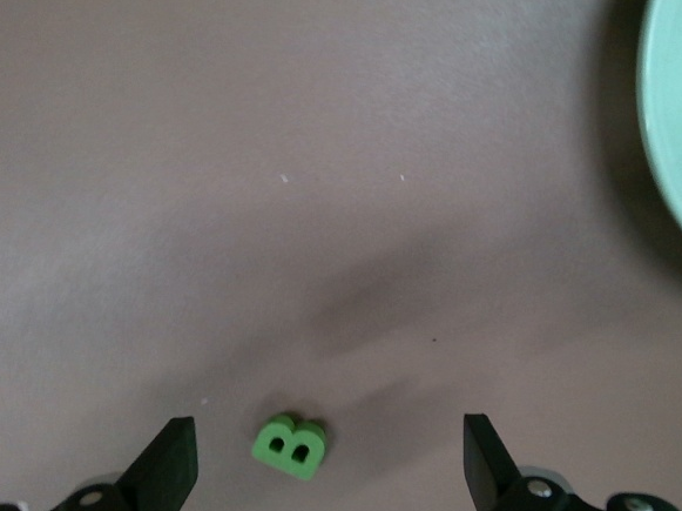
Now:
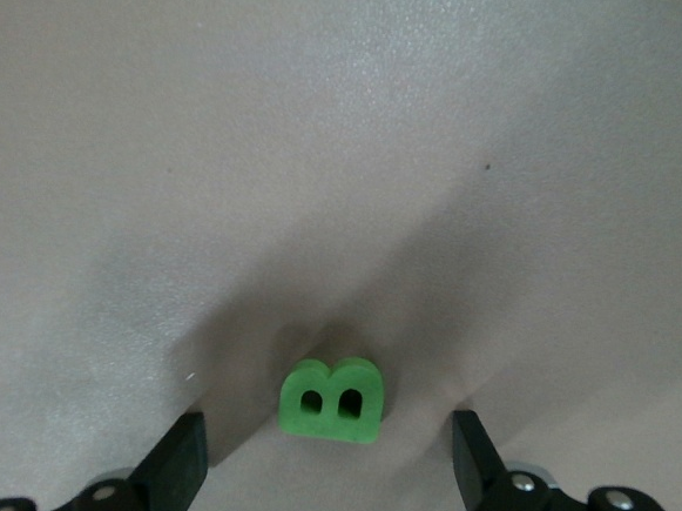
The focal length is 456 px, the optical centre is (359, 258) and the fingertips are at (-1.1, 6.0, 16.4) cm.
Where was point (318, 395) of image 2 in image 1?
[283, 442]
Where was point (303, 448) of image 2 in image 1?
[260, 468]
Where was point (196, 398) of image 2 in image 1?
[193, 410]
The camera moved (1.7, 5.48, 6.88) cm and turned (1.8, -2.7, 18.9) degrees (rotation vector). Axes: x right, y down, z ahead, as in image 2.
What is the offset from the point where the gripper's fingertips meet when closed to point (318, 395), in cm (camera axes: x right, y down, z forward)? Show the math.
In image 1: (283, 442)
Lens distortion: small
Corrected for the turn = (283, 442) rotated by (-1.8, 2.7, -18.9) degrees = (370, 469)
Parallax in y = 469 − 395 = 74 px
Pixels from centre = 469 − 258 = 211 px
Depth = (focal length × move down − pixels from centre × move ahead) / parallax = (456 × 5.48 − 211 × 6.88) / 74 = (2498.88 − 1451.68) / 74 = 1047.2 / 74 = 14.2 cm
Right of the camera = (x − centre x) × depth / focal length = (318 − 359) × 14.2 / 456 = -1.3 cm
Down from the camera = (y − centre y) × depth / focal length = (395 − 258) × 14.2 / 456 = 4.3 cm
From the fingertips = (right, down, depth) − fingertips = (-1.3, 4.3, 14.2) − (-1.1, 6.0, 16.4) = (-0.2, -1.7, -2.2) cm
Would closing now pinch that exact spot? no
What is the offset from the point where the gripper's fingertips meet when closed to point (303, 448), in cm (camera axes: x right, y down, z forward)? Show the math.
In image 1: (260, 468)
Lens distortion: small
Corrected for the turn = (260, 468) rotated by (-1.8, 2.7, -18.9) degrees = (357, 502)
Parallax in x = 357 − 303 = 54 px
Pixels from centre = 357 − 359 = -2 px
Depth = (focal length × move right − pixels from centre × move ahead) / parallax = (456 × 1.7 − (-2) × 6.88) / 54 = (775.2 − (-13.76)) / 54 = 788.96 / 54 = 14.6 cm
Right of the camera = (x − centre x) × depth / focal length = (303 − 359) × 14.6 / 456 = -1.8 cm
Down from the camera = (y − centre y) × depth / focal length = (448 − 258) × 14.6 / 456 = 6.1 cm
From the fingertips = (right, down, depth) − fingertips = (-1.8, 6.1, 14.6) − (-1.1, 6.0, 16.4) = (-0.7, 0.1, -1.8) cm
Would closing now pinch that exact spot? yes
